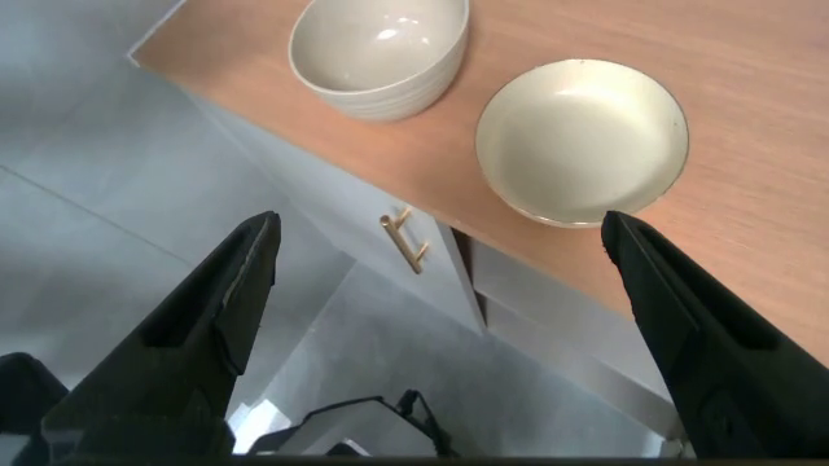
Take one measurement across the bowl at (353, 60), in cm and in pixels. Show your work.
Physical size: about 14.7 cm
Endpoints: (290, 60), (461, 60)
Size in the image = 461 - 290 = 171 px
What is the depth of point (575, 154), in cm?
32.2
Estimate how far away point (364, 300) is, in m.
1.111
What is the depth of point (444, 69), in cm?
33.2
